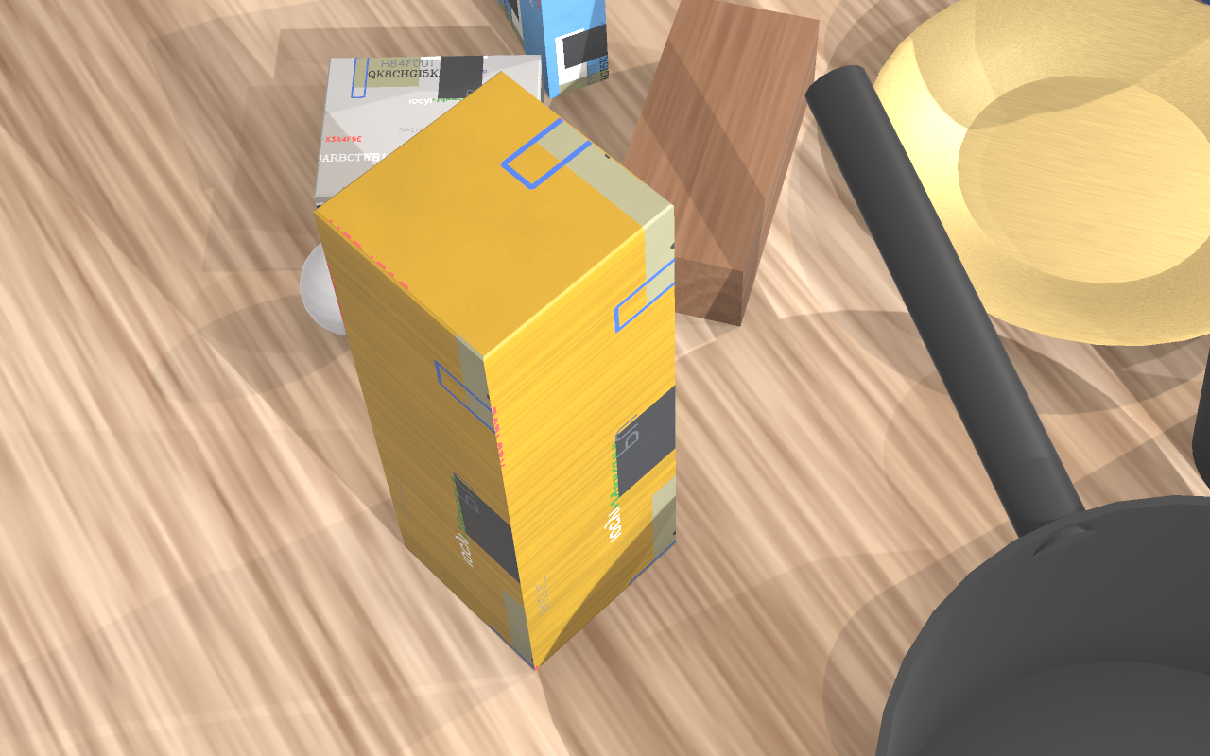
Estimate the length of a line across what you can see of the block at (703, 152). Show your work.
Physical size ~ 6.2 cm
Endpoints: (635, 132), (784, 177)
Apparent size = sqrt((784 - 635)**2 + (177 - 132)**2) = 156 px
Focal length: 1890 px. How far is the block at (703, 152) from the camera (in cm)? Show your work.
Distance = focal length * physical size / apparent size = 1890 * 6.2 / 156 = 75.1 cm
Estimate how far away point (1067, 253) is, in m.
0.751
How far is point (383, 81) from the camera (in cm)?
78.1
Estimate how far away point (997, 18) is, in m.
0.802
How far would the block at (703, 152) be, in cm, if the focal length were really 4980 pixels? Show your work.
Distance = focal length * physical size / apparent size = 4980 * 6.2 / 156 = 197.9 cm
